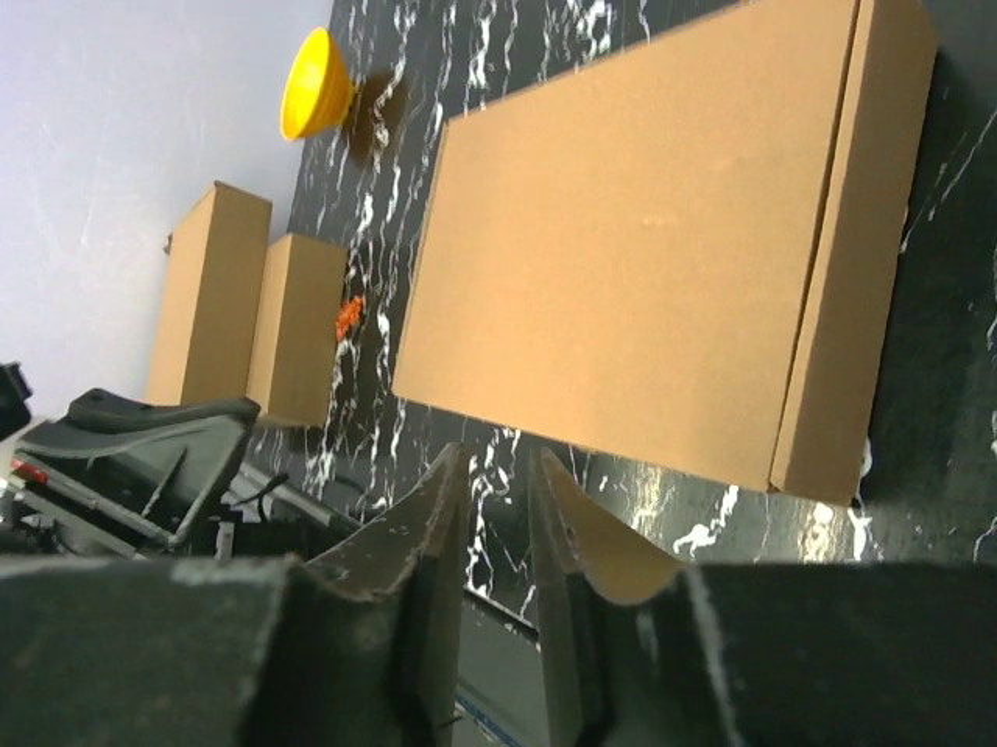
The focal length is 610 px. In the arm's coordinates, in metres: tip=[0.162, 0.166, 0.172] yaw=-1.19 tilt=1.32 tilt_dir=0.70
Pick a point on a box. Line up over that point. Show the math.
Box: pixel (662, 232)
Spot straight below the gripper: (720, 489)
Gap right in the picture ~ -0.010 m
Gap up in the picture ~ 0.103 m
Picture right, in the arm's axes = (cos(yaw), sin(yaw)) = (cos(-1.19), sin(-1.19)) = (0.372, -0.928)
Picture up, in the arm's axes = (-sin(yaw), cos(yaw)) = (0.928, 0.372)
Move = gap right * picture right + gap up * picture up = -0.010 * (0.372, -0.928) + 0.103 * (0.928, 0.372) = (0.092, 0.048) m
New position = tip + move = (0.162, 0.166) + (0.092, 0.048) = (0.254, 0.214) m
Length of the move = sqrt(0.092**2 + 0.048**2) = 0.104 m
Lined up before the move (within 0.02 m)? 0.104 >= 0.02, so no
